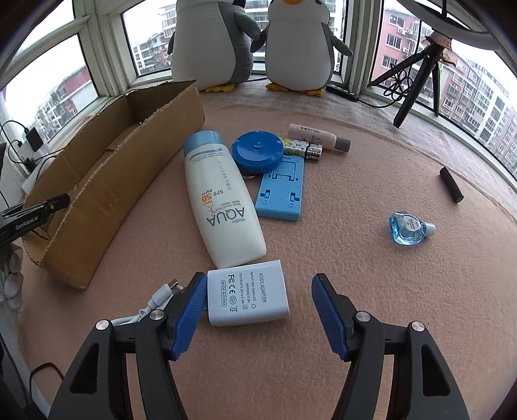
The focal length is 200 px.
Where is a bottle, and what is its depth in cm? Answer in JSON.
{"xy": [223, 207], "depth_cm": 14.0}
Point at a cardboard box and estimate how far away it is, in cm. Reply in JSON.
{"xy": [110, 162], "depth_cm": 12.2}
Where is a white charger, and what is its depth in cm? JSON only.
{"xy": [250, 293], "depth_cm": 10.9}
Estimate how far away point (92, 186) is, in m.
0.113
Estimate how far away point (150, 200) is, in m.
0.178
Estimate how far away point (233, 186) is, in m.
0.150
